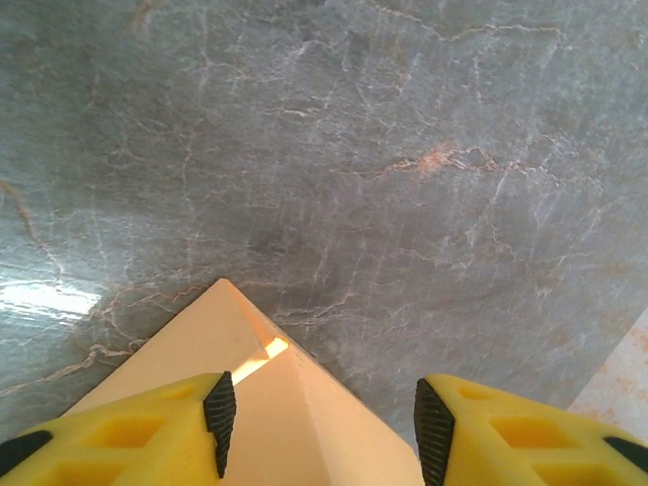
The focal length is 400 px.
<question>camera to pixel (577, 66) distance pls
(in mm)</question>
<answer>203 mm.</answer>
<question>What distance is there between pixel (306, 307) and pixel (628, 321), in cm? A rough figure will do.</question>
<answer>Somewhere around 55 cm.</answer>
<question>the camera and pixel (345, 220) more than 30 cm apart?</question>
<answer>no</answer>
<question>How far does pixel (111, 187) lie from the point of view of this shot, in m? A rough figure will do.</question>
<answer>It's 0.11 m away.</answer>
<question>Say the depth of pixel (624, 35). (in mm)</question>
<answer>213 mm or so.</answer>
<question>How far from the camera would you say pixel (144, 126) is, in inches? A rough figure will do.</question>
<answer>Maybe 4 in.</answer>
